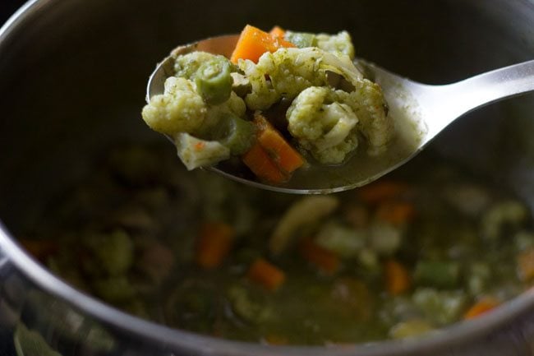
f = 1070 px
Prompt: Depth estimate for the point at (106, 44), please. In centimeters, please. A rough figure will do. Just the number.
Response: 35

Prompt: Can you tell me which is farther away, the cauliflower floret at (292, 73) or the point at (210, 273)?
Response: point at (210, 273)

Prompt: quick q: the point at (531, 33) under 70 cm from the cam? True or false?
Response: true

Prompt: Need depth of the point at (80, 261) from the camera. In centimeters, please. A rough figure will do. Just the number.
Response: 36

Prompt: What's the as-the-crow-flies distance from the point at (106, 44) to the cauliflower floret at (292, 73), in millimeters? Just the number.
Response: 89

